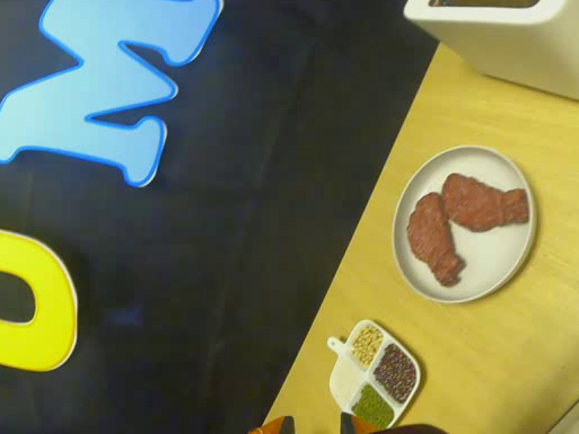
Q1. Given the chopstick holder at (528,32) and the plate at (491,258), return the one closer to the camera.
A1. the chopstick holder

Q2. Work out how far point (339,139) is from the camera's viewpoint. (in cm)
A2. 60.5 centimetres

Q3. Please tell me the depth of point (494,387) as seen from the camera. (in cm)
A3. 30.2 centimetres

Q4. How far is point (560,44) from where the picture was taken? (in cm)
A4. 20.4 centimetres

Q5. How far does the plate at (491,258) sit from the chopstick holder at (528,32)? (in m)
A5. 0.278 metres

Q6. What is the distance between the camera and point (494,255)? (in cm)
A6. 35.4 centimetres

